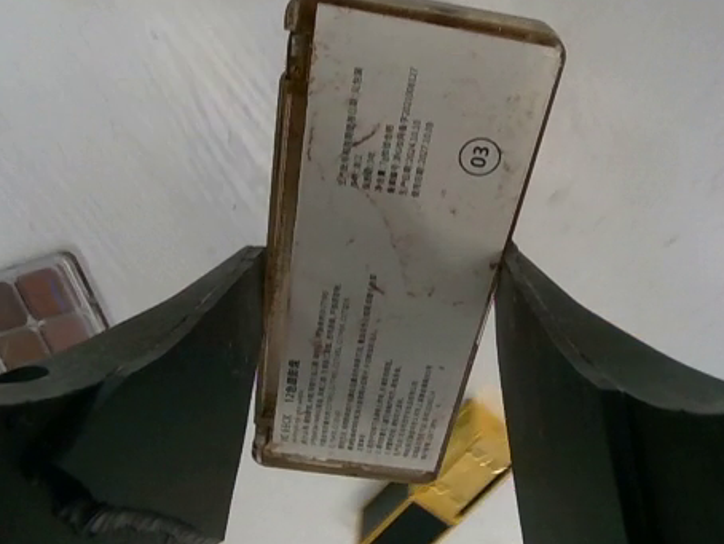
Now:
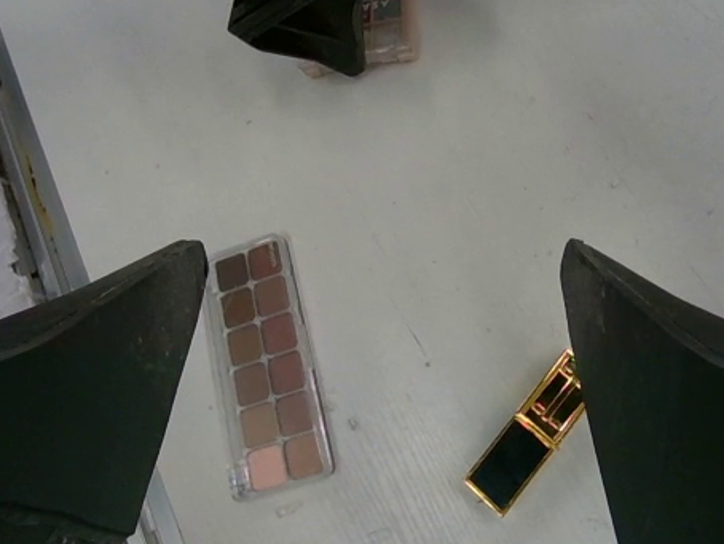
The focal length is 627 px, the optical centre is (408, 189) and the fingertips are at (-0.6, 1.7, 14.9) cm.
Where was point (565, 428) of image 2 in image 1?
[469, 504]
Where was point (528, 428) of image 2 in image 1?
[427, 508]
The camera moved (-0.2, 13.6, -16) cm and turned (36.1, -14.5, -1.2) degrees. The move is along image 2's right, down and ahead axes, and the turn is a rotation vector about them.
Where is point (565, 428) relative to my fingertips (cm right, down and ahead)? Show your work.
Same point in image 1: (469, 504)
Lens distortion: small
With the camera's turn undone = (469, 504) rotated by (-36.1, 14.5, 1.2) degrees = (778, 1523)
Disparity in y = 1523 - 428 = 1095 px
Pixels from centre = 1523 - 189 = 1334 px
Depth = (focal length × move down - pixels from centre × move ahead) / disparity = (627 × 13.6 - 1334 × (-16)) / 1095 = (8527.2 - (-21344)) / 1095 = 29871.2 / 1095 = 27.3 cm
Right of the camera = (x - centre x) × depth / focal length = (565 - 408) × 27.3 / 627 = 6.8 cm
Down from the camera = (y - centre y) × depth / focal length = (428 - 189) × 27.3 / 627 = 10.4 cm
From the fingertips = (right, down, depth) - fingertips = (6.8, 10.4, 27.3) - (-0.6, 1.7, 14.9) = (7.4, 8.7, 12.4) cm
Would the fingertips close on that exact spot? no
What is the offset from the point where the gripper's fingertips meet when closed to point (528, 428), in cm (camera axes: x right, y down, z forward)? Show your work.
Same point in image 1: (427, 508)
Lens distortion: small
With the camera's turn undone = (427, 508) rotated by (-36.1, 14.5, 1.2) degrees = (682, 1500)
Disparity in y = 1500 - 428 = 1072 px
Pixels from centre = 1500 - 189 = 1311 px
Depth = (focal length × move down - pixels from centre × move ahead) / disparity = (627 × 13.6 - 1311 × (-16)) / 1072 = (8527.2 - (-20976)) / 1072 = 29503.2 / 1072 = 27.5 cm
Right of the camera = (x - centre x) × depth / focal length = (528 - 408) × 27.5 / 627 = 5.3 cm
Down from the camera = (y - centre y) × depth / focal length = (428 - 189) × 27.5 / 627 = 10.5 cm
From the fingertips = (right, down, depth) - fingertips = (5.3, 10.5, 27.5) - (-0.6, 1.7, 14.9) = (5.9, 8.8, 12.6) cm
Would the fingertips close on that exact spot? no
